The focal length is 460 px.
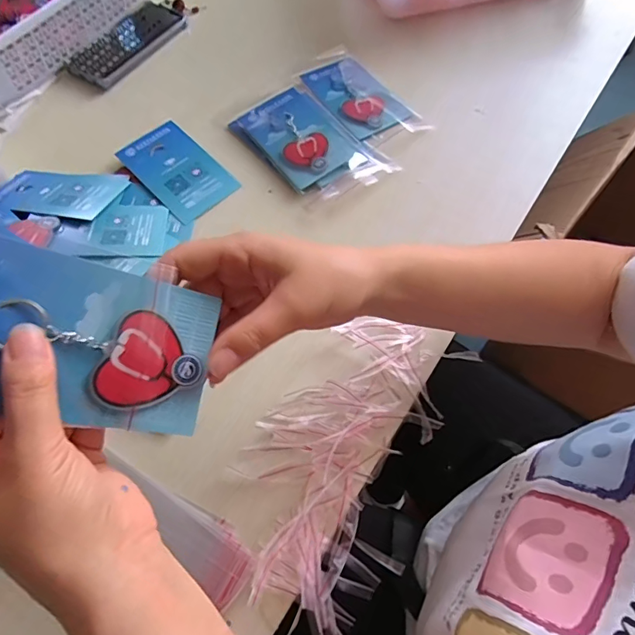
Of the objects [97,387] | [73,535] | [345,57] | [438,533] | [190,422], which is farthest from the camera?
[345,57]

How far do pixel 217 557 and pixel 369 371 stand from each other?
7.24 inches

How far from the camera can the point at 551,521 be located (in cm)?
24.6

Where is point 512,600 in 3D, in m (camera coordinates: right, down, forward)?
(0.098, 0.142, 0.229)

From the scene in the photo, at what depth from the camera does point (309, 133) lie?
51.2 cm

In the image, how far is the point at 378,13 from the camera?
24.15 inches

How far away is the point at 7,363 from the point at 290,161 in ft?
1.22

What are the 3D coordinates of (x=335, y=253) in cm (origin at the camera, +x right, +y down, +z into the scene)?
(1.1, -3.8, 27.4)

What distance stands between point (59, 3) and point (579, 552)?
736 millimetres

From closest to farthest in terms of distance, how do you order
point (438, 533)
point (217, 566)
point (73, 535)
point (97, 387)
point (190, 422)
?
point (73, 535), point (97, 387), point (190, 422), point (217, 566), point (438, 533)

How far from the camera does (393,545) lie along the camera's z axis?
0.50 metres

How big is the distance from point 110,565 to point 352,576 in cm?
20.6

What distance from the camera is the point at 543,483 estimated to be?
0.26 meters

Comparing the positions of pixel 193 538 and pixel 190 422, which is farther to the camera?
pixel 193 538

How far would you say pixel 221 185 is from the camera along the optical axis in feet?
1.65

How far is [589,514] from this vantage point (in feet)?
0.77

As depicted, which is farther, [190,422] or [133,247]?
[133,247]

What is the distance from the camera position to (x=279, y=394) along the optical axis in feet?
1.29

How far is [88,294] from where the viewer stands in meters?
0.23

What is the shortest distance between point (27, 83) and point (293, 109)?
335 mm

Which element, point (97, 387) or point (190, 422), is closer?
point (97, 387)

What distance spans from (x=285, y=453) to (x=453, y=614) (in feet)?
0.53

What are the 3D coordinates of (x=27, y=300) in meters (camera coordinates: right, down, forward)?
(-0.136, -0.008, 0.214)
